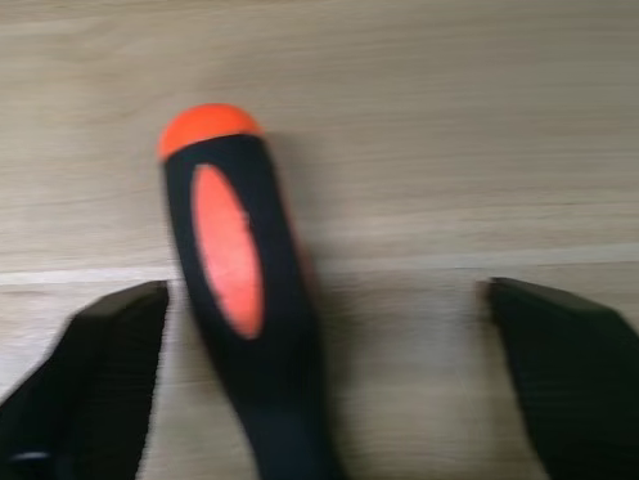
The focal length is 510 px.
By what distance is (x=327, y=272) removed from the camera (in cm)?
12.0

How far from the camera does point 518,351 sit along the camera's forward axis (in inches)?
3.68

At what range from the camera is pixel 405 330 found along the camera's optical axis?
4.55 inches

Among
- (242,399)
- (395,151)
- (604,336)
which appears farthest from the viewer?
(395,151)

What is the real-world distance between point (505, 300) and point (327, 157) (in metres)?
0.054

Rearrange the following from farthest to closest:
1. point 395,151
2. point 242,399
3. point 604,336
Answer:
point 395,151, point 242,399, point 604,336

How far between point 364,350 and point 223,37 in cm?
9.0

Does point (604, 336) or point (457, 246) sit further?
point (457, 246)

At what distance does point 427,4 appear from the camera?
0.444 ft

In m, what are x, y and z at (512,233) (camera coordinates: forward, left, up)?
(0.119, -0.044, 0.001)

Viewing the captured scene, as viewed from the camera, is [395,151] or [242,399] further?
[395,151]

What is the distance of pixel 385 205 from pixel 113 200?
2.67 inches

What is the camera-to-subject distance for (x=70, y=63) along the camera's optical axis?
0.451 ft

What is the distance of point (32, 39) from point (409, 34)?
4.16 inches

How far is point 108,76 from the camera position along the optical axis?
135 millimetres

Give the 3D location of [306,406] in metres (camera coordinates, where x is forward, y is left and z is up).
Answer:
(0.098, 0.003, -0.032)

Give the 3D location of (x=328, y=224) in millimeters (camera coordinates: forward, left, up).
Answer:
(122, -2, 4)

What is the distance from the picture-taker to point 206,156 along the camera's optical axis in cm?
10.0

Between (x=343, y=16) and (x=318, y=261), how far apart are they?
67mm

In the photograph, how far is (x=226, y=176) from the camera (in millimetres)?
99

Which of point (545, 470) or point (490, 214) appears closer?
point (545, 470)

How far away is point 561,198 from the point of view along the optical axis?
0.121 m

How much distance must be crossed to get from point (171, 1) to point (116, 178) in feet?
0.175
